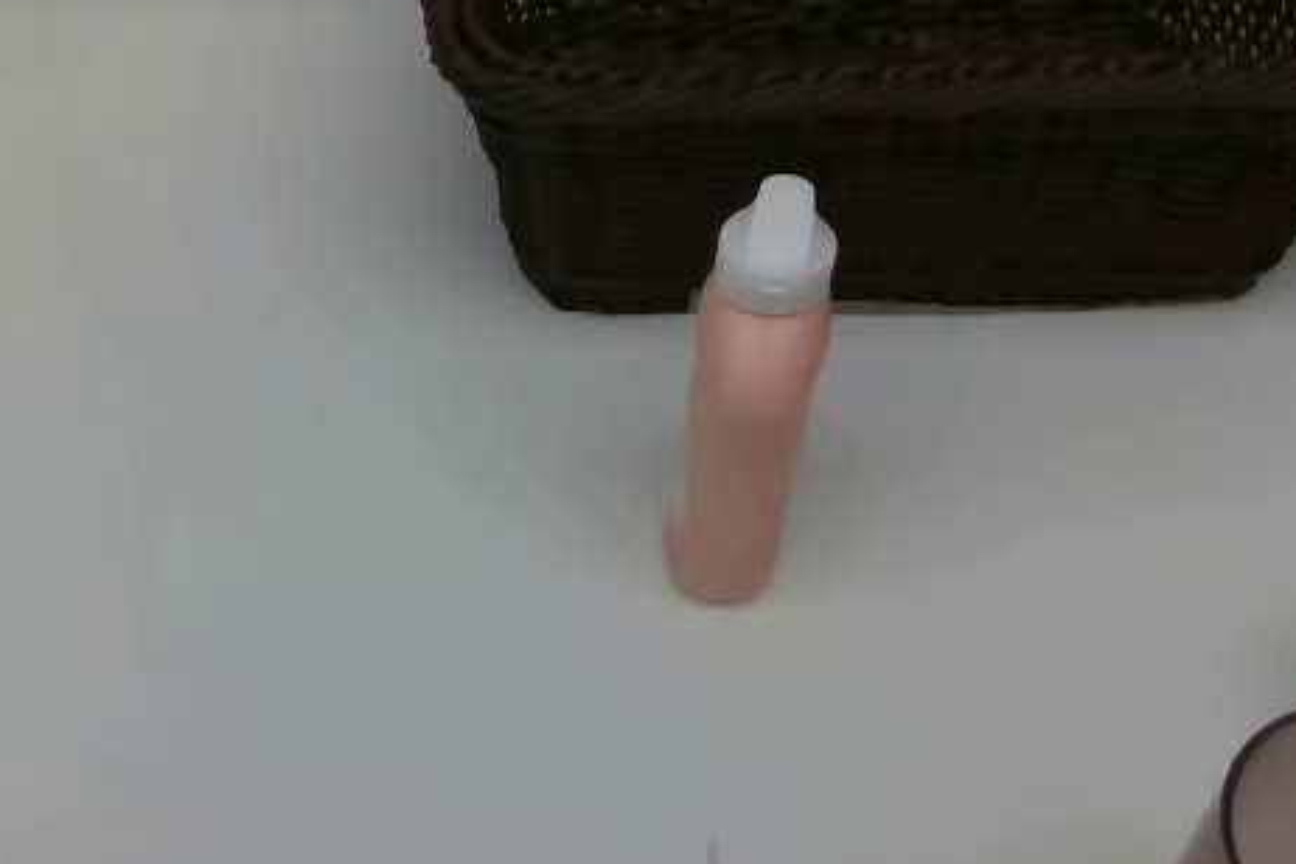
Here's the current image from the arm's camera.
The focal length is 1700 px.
How much jaw opening does the pink bottle @ 764,301 require? I need it in inches. Roughly is fine. ~1 inch
